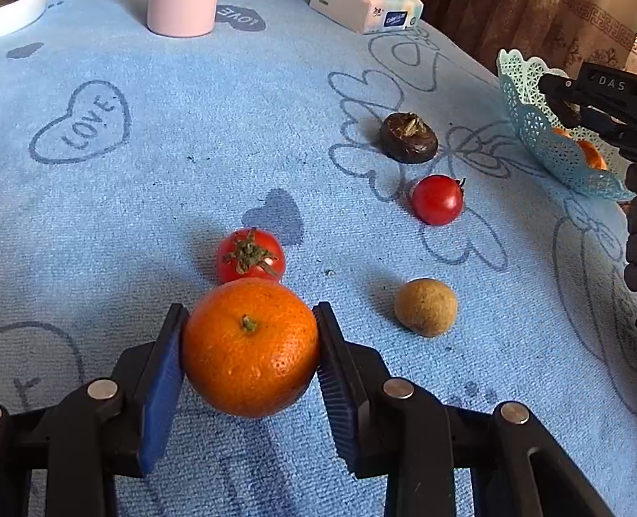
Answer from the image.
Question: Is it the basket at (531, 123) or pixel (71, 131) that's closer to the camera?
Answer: pixel (71, 131)

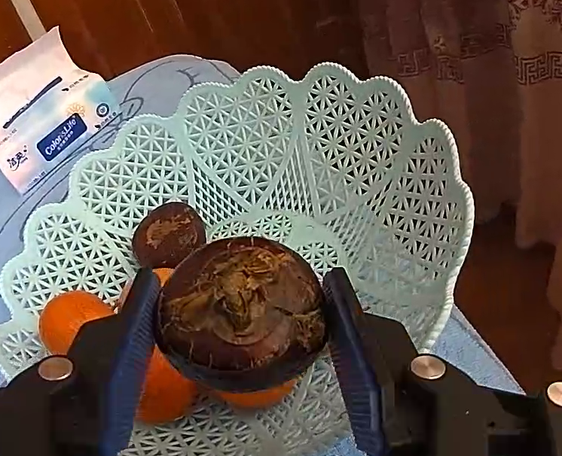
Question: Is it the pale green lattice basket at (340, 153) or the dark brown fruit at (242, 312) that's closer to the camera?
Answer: dark brown fruit

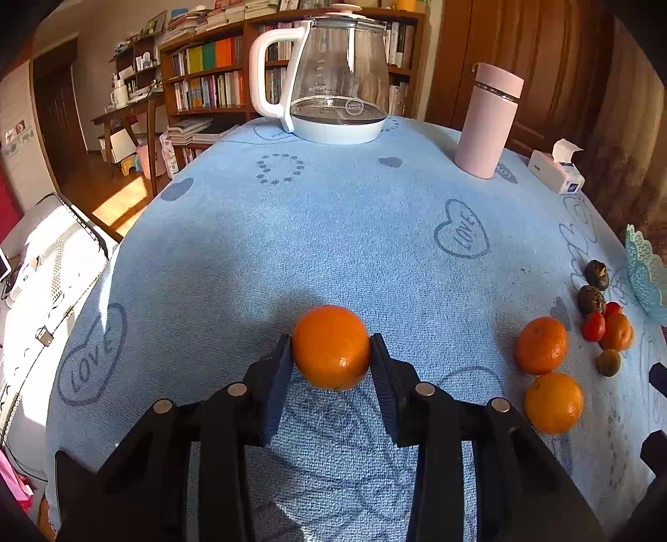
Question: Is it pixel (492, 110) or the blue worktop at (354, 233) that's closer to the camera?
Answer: blue worktop at (354, 233)

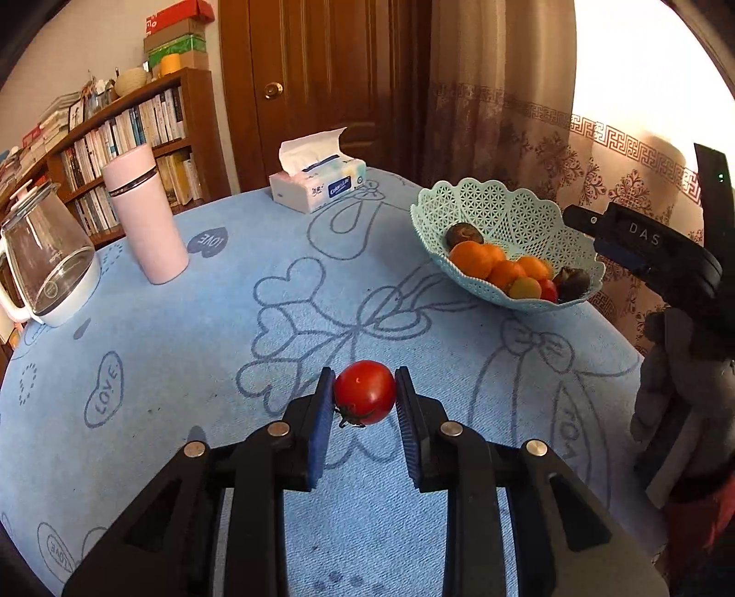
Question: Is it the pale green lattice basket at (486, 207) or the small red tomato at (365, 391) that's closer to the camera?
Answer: small red tomato

